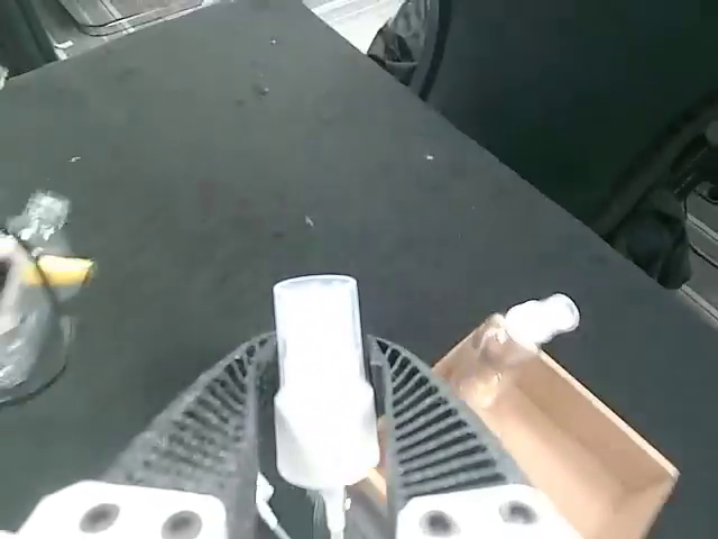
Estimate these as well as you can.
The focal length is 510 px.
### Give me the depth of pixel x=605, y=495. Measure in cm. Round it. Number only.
36

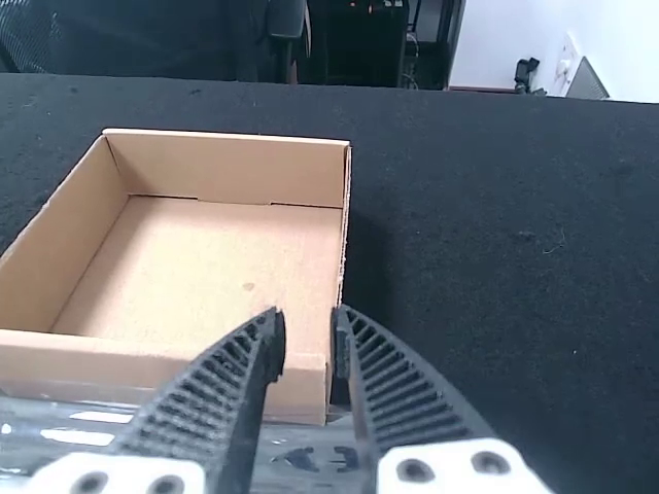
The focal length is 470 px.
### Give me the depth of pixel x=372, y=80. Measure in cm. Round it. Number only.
162

